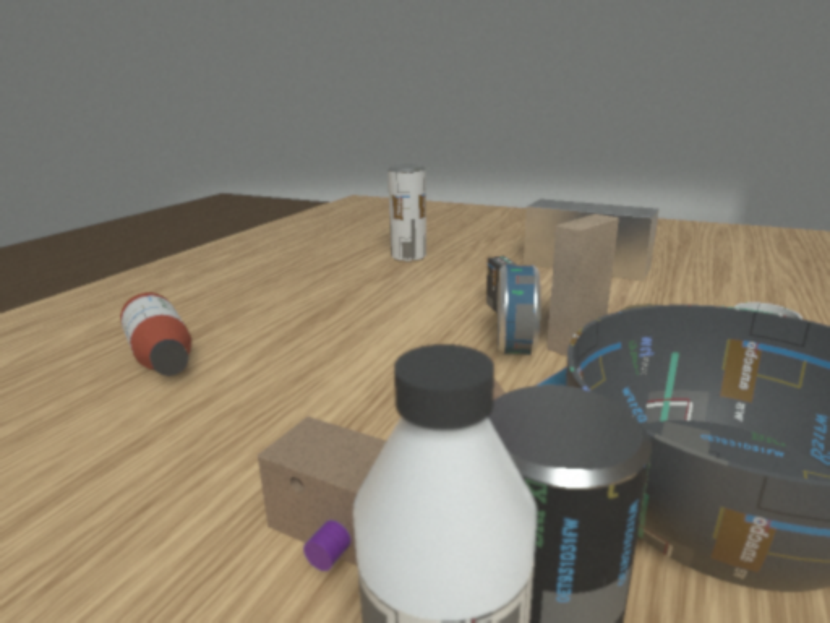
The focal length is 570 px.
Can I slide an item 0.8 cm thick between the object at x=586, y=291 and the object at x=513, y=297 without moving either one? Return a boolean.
True
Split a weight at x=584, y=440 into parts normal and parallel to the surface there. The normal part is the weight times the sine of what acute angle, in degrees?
90°.
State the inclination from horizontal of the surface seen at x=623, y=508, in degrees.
90°.
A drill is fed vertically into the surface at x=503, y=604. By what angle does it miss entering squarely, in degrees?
89°.
